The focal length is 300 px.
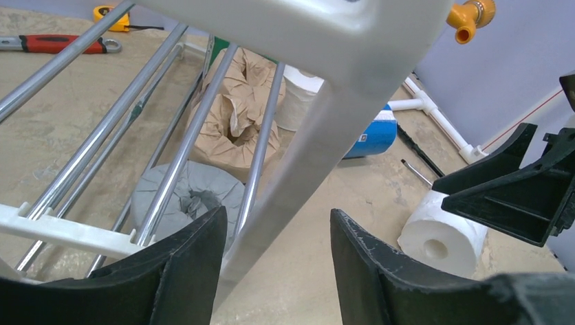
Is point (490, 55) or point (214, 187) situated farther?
point (490, 55)

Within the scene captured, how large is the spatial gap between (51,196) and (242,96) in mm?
227

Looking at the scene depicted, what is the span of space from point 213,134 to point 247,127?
49 mm

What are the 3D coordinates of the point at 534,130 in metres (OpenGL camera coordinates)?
(0.262, 0.034, -0.308)

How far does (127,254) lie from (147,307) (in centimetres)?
12.3

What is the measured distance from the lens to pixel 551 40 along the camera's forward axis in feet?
2.206

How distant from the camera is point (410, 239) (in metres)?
0.464

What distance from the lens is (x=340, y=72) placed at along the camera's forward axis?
6.6 cm

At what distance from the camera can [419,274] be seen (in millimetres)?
68

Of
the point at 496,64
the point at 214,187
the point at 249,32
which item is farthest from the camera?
the point at 496,64

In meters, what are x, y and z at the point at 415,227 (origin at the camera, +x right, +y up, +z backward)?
(0.195, -0.099, -0.448)

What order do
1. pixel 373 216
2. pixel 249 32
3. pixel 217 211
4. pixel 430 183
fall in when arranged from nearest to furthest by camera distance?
pixel 249 32 < pixel 217 211 < pixel 373 216 < pixel 430 183

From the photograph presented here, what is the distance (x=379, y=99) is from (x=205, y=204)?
226 millimetres

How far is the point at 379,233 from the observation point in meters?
0.496

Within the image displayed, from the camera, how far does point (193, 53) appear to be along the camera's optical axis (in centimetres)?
60.2

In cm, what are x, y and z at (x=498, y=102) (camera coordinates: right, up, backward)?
(56.6, 16.2, -78.0)

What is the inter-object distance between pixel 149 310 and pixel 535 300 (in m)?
0.069

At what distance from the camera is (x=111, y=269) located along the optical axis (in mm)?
75

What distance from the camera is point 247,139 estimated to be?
342 mm

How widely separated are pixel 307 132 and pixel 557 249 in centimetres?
88.6

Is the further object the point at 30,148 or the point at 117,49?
the point at 117,49

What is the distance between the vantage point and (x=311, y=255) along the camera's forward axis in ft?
1.403

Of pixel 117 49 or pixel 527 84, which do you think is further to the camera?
pixel 527 84
